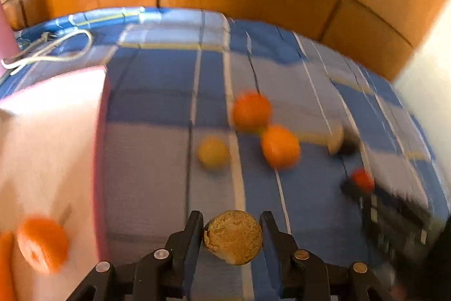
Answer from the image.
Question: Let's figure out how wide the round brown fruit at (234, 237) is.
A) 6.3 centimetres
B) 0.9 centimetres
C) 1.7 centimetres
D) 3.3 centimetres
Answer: D

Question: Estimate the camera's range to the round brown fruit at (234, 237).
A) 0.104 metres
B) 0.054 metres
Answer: A

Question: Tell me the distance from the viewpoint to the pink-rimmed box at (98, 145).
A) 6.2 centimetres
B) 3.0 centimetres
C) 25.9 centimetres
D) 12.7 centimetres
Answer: D

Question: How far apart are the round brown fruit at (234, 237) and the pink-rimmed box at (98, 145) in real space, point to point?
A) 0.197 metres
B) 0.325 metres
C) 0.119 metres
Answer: C

